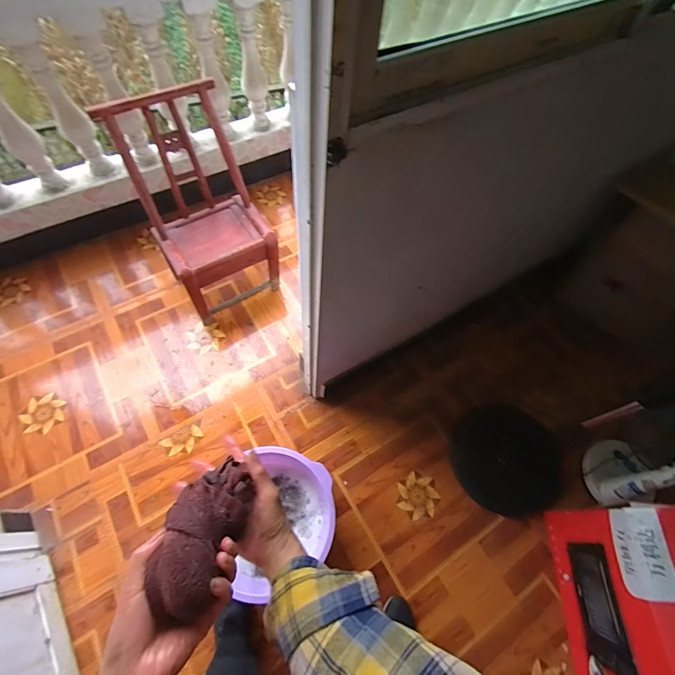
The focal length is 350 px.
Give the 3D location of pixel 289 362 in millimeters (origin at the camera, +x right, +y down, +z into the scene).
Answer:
(-197, 104, 1458)

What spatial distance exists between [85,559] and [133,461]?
0.993 ft

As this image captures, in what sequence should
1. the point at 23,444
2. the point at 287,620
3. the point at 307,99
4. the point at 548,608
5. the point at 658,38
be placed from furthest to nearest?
the point at 23,444 > the point at 548,608 > the point at 658,38 > the point at 307,99 > the point at 287,620

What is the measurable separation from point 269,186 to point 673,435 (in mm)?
2085

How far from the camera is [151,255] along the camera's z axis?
175.1cm

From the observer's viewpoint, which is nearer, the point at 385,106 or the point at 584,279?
the point at 385,106

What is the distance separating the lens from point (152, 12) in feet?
4.084

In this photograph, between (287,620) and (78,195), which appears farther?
(78,195)

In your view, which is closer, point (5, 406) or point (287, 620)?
point (287, 620)

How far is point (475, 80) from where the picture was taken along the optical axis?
51.4cm

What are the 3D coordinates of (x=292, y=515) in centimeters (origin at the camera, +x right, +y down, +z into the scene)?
(-14.0, 55.3, 110.5)

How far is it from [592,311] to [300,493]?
143.9 centimetres

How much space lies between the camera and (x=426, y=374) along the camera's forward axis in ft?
4.900

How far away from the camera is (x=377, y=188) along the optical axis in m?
0.556

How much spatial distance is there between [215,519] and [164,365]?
3.948ft

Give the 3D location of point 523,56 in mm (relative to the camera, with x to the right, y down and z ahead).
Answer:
(287, -433, 547)

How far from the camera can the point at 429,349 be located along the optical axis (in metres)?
1.475

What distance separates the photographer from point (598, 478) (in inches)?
50.15

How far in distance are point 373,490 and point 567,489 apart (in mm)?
726

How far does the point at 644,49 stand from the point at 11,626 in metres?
2.107

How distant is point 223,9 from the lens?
4.460ft

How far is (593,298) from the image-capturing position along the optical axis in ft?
5.069

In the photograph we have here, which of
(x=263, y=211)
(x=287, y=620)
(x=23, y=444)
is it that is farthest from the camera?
(x=263, y=211)
